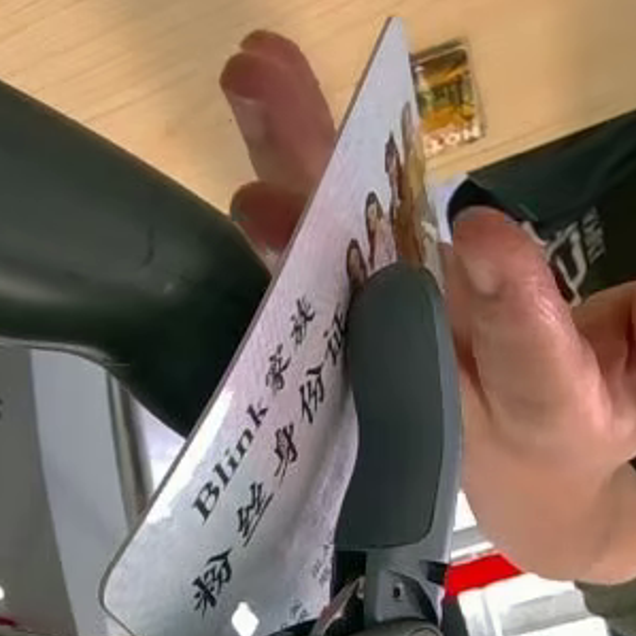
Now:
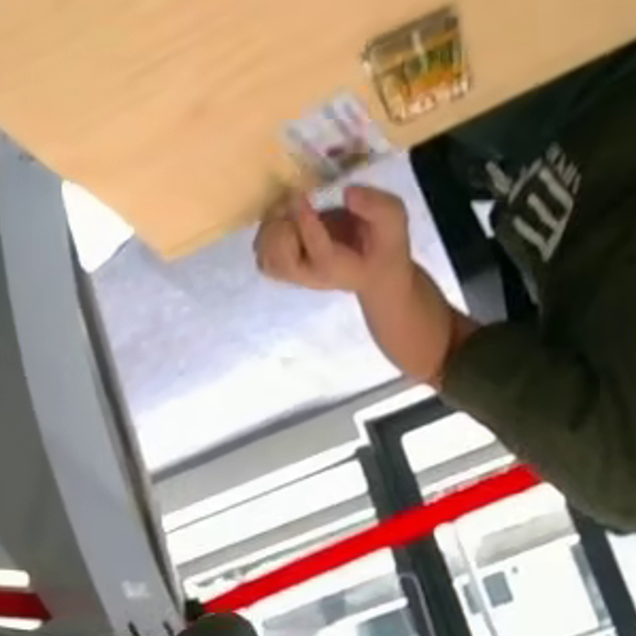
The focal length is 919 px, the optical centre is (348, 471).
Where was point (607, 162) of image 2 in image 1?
out of view
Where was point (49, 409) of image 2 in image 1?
[54, 434]
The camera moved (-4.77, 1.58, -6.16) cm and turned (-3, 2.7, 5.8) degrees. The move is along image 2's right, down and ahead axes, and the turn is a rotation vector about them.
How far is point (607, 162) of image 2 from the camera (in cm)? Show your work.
In image 1: out of view, so can't triangulate
Depth ≈ 90.5 cm
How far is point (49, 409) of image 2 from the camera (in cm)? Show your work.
In image 1: (54, 434)
Lens distortion: small
Without the rotation = (54, 434) rotated by (3, -2.7, -5.8) degrees = (0, 417)
Shift in x = 0 − 49 = -49 px
Pixels from centre = 0 − 348 = -348 px
Depth = (focal length × move right − pixels from centre × move ahead) ÷ shift = (919 × (-4.77) − (-348) × (-6.16)) ÷ (-49) = (-4383.63 − 2143.68) ÷ (-49) = -6527.31 ÷ (-49) = 133.2 cm
